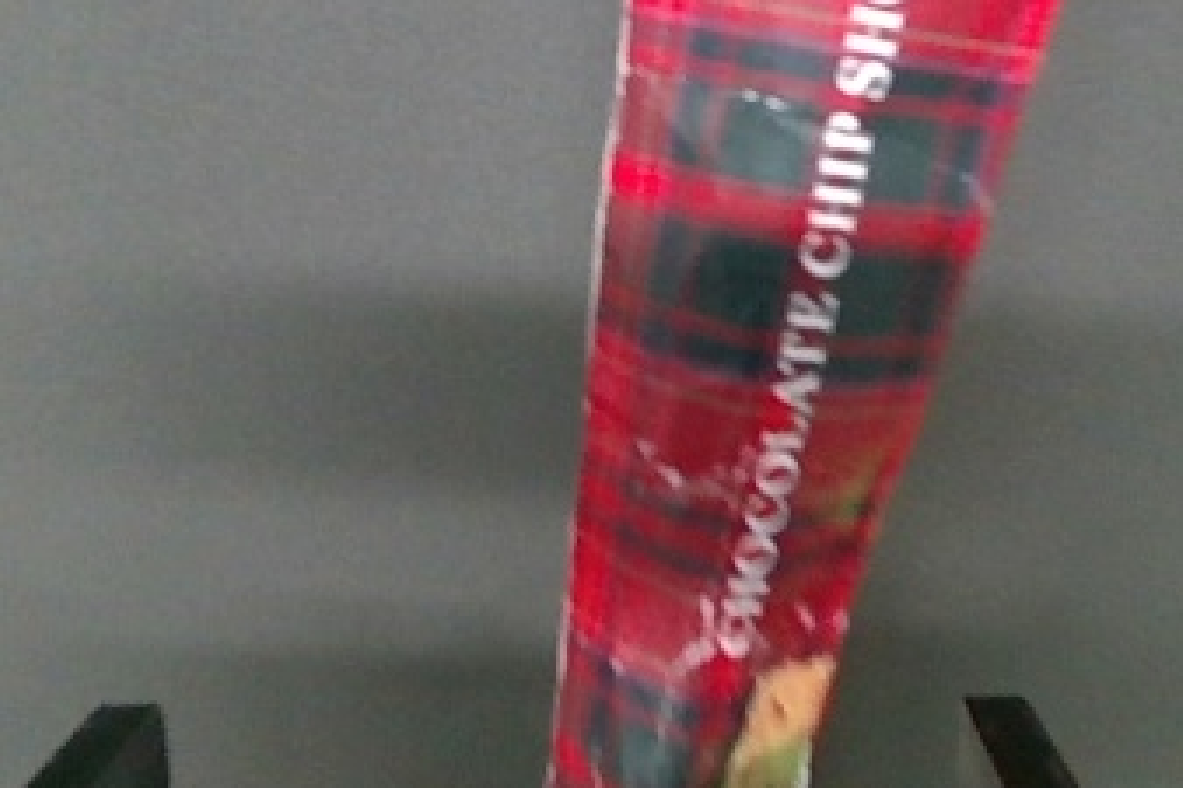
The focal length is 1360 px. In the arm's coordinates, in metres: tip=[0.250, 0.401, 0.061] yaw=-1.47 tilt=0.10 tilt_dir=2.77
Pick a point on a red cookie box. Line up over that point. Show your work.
Red cookie box: pixel (820, 292)
Going straight down, the gripper lands at: (553, 705)
Error right in the picture ≈ 0.029 m
Error up in the picture ≈ 0.057 m
Picture right, in the arm's axes = (cos(yaw), sin(yaw)) = (cos(-1.47), sin(-1.47)) = (0.101, -0.995)
Picture up, in the arm's axes = (-sin(yaw), cos(yaw)) = (0.995, 0.101)
Move = error right · picture right + error up · picture up = 0.029 · (0.101, -0.995) + 0.057 · (0.995, 0.101) = (0.060, -0.023) m
Goal = tip + move = (0.250, 0.401) + (0.060, -0.023) = (0.310, 0.378) m
Length of the move = √(0.060² + (-0.023)²) = 0.064 m
Lined up before the move (within 0.02 m)? 0.064 ≥ 0.02, so no
